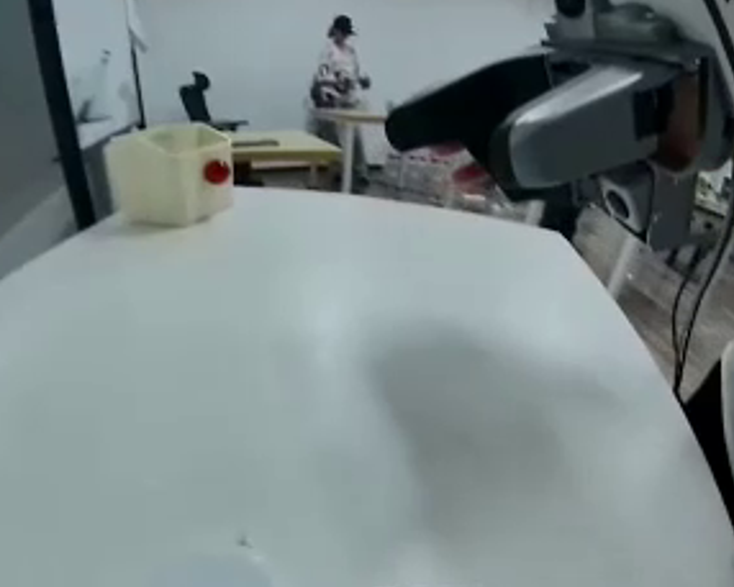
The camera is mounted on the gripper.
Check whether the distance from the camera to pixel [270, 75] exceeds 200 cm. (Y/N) Y
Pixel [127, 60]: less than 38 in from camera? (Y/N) N
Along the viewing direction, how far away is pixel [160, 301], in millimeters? around 275 mm
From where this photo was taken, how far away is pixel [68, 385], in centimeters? around 17.7 cm
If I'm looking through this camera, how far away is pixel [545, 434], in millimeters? around 210 mm
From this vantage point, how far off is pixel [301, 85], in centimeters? around 393.5 cm
